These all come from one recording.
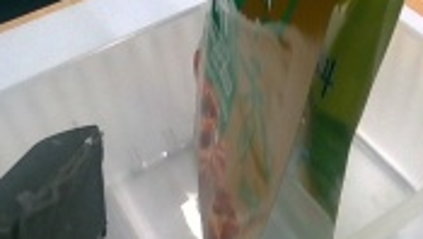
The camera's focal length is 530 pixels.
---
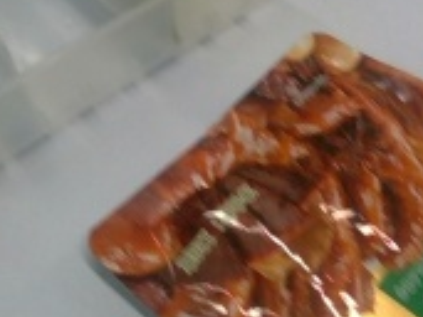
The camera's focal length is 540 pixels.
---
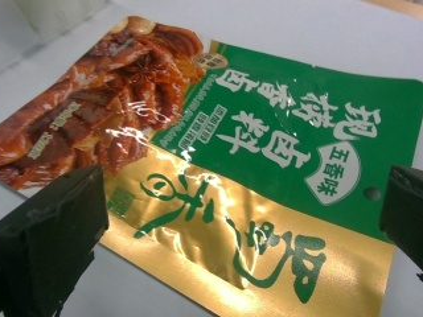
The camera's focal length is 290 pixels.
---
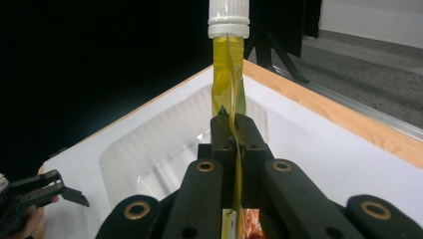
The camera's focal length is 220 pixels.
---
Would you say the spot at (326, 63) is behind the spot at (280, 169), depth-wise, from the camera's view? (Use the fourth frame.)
Yes.

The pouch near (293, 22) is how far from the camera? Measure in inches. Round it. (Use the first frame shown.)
Its depth is about 5 inches.

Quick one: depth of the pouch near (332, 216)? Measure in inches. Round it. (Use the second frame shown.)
Roughly 8 inches from the viewpoint.

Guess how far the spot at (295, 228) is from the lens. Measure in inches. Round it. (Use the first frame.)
About 11 inches.

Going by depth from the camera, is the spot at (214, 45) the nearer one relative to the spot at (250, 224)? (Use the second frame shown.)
No.

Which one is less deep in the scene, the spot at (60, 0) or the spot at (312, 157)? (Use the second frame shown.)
The spot at (312, 157) is closer to the camera.

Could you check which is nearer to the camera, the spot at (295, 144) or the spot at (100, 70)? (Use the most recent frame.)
The spot at (295, 144), by the look of it.

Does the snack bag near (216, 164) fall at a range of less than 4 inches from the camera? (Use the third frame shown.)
No.

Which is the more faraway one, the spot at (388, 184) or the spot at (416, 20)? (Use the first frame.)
The spot at (416, 20) is farther.

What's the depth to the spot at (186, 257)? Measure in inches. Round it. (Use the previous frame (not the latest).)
I'd say 5 inches.

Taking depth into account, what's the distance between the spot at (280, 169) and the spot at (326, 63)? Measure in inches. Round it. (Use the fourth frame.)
Around 67 inches.

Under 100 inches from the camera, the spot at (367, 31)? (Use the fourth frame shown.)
Yes.

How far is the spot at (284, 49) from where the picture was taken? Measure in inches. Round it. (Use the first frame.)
Roughly 5 inches.

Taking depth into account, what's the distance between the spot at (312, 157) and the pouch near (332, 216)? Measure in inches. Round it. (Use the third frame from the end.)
I'd say 1 inch.

